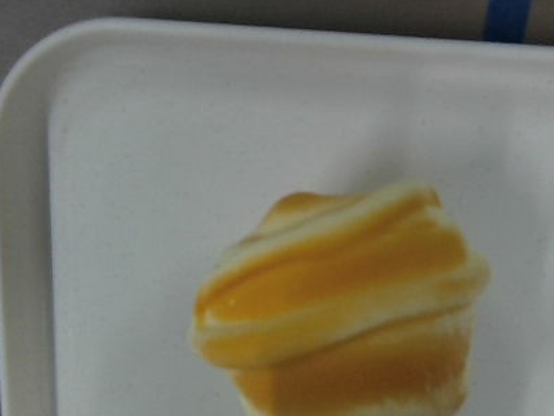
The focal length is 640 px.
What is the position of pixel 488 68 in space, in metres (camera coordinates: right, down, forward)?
(0.050, -0.033, 0.149)

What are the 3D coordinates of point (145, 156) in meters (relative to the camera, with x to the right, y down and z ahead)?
(-0.034, -0.013, 0.168)

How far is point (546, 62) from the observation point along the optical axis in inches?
5.73

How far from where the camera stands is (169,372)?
0.596 ft

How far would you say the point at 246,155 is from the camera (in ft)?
0.539

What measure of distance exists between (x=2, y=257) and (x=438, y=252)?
0.362ft

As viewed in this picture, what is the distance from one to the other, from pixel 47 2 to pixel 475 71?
0.107 metres

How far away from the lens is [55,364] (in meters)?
0.185

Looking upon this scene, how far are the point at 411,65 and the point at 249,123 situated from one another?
0.139 ft

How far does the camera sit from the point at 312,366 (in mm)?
127

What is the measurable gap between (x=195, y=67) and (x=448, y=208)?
0.238ft

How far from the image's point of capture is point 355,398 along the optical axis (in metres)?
0.126

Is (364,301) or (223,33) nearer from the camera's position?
(364,301)

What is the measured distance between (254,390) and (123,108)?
0.080 meters

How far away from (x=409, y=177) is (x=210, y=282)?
0.188ft

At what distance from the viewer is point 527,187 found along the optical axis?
0.515 feet

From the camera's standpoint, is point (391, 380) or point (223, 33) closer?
point (391, 380)

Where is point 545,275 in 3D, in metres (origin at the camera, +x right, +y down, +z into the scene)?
(0.069, 0.018, 0.162)

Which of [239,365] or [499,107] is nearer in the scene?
[239,365]

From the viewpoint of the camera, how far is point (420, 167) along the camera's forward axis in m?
0.159

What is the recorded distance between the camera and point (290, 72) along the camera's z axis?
157mm
